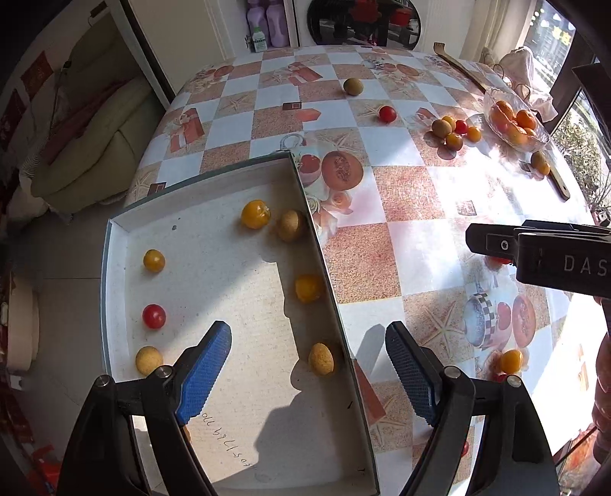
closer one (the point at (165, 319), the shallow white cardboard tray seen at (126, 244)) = point at (165, 319)
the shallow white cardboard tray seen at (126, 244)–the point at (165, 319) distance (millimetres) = 117
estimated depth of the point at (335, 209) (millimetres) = 210
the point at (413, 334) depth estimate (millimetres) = 169
